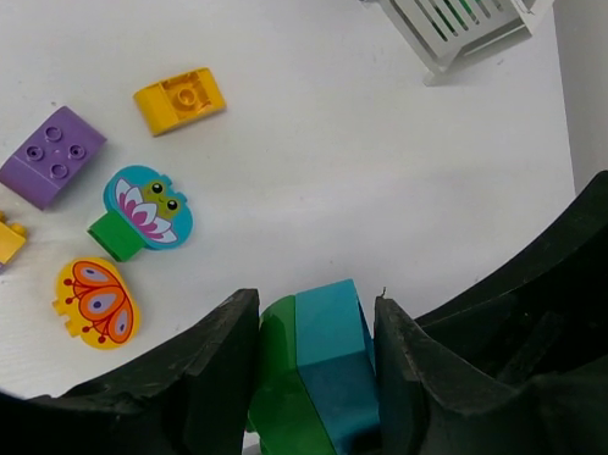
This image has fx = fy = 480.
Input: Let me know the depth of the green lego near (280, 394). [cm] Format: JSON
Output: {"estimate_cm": 12.9}
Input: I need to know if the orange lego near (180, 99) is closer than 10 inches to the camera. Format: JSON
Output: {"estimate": false}
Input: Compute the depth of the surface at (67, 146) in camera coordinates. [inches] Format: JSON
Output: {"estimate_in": 12.0}
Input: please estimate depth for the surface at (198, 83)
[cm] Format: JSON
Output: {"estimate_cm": 36.6}
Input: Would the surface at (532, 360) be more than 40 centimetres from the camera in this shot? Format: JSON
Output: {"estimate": false}
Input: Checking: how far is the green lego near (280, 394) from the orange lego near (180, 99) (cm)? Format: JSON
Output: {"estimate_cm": 28.0}
